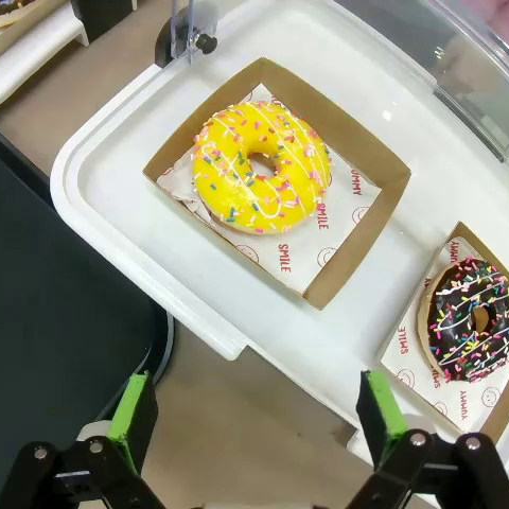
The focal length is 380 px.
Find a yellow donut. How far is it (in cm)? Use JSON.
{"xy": [257, 204], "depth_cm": 23.3}
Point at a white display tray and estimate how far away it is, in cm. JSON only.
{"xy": [104, 196], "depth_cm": 24.7}
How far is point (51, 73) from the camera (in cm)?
26.9
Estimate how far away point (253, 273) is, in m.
0.258
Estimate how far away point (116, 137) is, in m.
0.249
